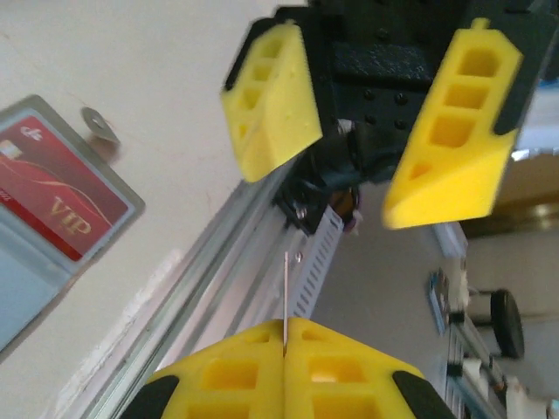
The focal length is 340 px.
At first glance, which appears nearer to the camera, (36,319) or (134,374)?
(36,319)

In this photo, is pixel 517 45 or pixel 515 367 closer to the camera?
pixel 517 45

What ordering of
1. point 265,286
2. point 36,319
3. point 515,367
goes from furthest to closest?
point 515,367, point 265,286, point 36,319

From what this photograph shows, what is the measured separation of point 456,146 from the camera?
0.339ft

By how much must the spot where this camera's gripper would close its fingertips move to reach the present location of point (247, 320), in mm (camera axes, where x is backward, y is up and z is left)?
(-227, -70, 32)

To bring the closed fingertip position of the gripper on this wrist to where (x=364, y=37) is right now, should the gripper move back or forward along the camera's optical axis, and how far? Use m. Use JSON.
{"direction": "forward", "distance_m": 0.054}

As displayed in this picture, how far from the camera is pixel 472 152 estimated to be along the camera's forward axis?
94 millimetres

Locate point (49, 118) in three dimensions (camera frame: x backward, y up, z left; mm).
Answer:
(-229, 61, 155)

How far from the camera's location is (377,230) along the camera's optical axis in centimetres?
55.0

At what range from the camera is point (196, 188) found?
310 mm

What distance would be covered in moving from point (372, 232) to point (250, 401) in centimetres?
50.2

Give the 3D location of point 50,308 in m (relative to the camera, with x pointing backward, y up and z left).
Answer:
(-0.210, -0.062, 0.142)

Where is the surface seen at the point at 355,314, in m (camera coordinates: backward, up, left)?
(-0.453, -0.140, -0.099)

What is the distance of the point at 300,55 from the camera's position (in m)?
0.143

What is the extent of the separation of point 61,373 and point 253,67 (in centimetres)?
21.1

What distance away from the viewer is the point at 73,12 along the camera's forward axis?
26.1 centimetres

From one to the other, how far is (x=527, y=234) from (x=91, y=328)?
105.34 inches

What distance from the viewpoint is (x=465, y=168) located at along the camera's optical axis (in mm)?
94

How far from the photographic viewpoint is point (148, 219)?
0.886 feet

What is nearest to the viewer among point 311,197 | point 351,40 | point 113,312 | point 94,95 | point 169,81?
point 351,40

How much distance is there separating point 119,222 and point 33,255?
0.185 ft

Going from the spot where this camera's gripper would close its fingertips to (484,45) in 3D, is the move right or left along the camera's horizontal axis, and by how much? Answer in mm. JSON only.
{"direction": "right", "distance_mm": 60}

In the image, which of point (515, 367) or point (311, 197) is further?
point (515, 367)

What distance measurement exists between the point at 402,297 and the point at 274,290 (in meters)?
0.298

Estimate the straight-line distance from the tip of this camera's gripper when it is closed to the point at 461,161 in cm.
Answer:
6.8

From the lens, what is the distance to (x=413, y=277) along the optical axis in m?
0.610

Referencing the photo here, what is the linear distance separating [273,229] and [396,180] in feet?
0.911
